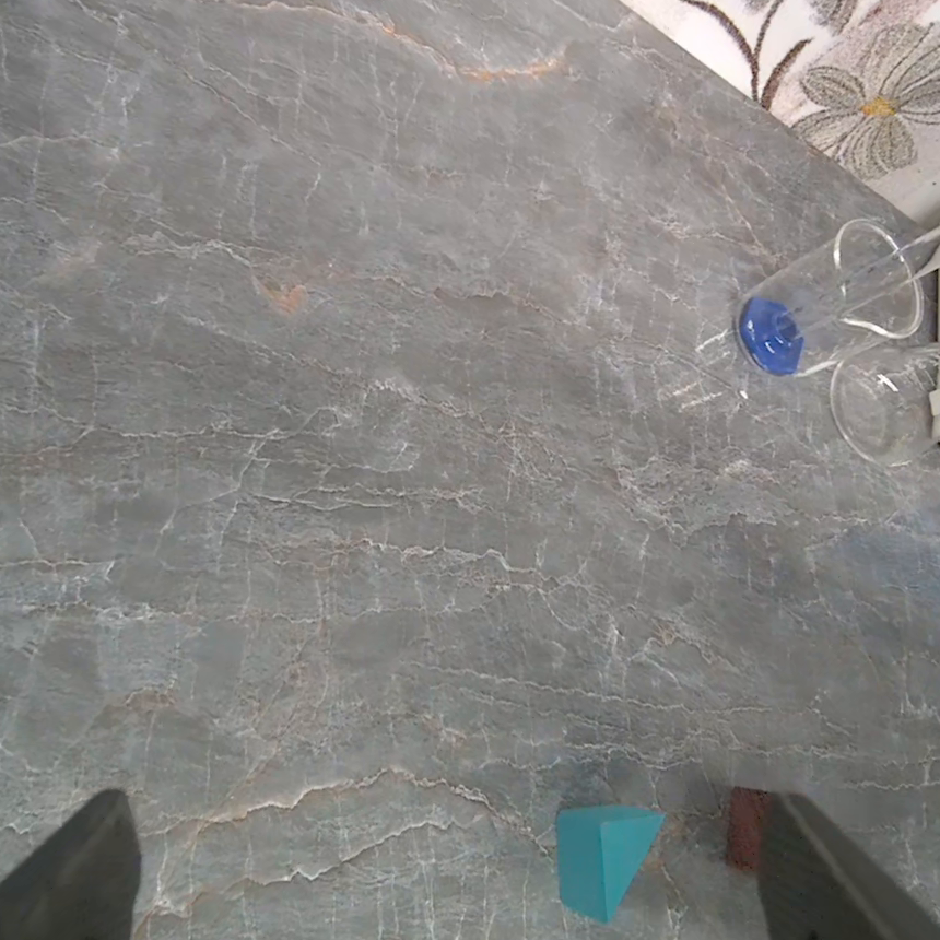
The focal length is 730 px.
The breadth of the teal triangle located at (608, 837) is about 3.0 centimeters.
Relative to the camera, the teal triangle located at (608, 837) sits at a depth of 25.7 centimeters.
